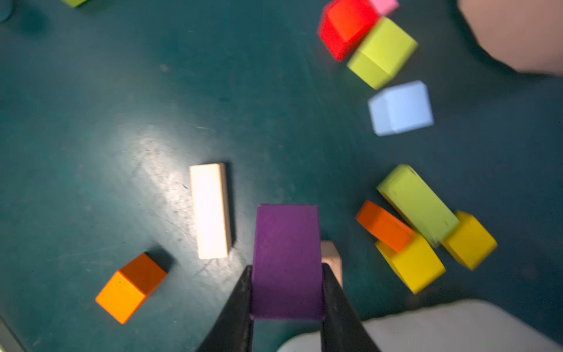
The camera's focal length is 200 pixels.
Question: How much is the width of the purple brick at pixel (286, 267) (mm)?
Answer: About 29 millimetres

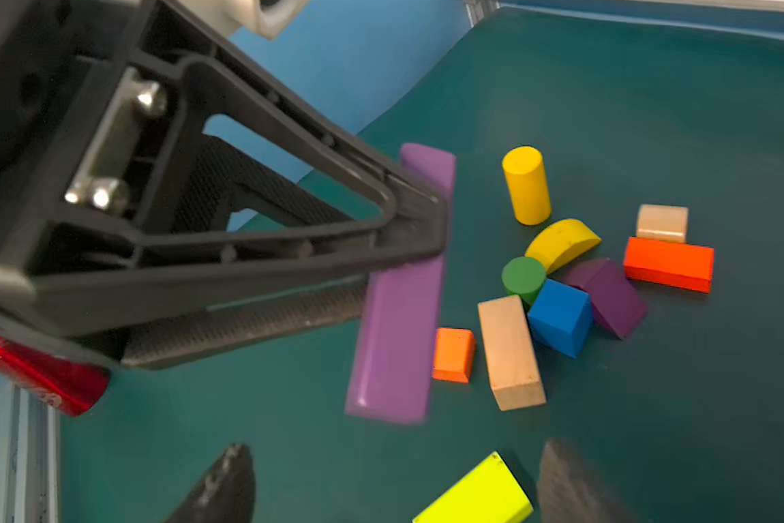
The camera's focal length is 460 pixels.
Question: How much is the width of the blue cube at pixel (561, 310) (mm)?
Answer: About 37 millimetres

